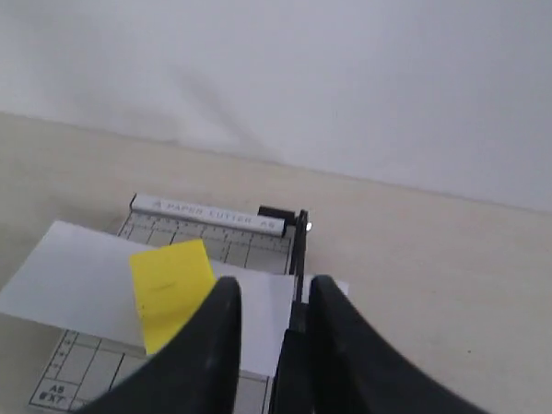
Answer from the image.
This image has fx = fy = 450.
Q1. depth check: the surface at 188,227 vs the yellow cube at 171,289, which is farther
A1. It would be the surface at 188,227.

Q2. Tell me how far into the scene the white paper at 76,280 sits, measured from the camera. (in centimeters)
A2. It's about 41.6 cm away.

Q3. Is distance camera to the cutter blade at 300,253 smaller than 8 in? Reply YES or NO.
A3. NO

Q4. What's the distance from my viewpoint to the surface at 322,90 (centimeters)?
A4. 51.0 cm or so.

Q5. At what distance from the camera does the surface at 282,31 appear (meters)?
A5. It's roughly 0.468 m from the lens.

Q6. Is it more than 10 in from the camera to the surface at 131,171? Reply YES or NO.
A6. YES

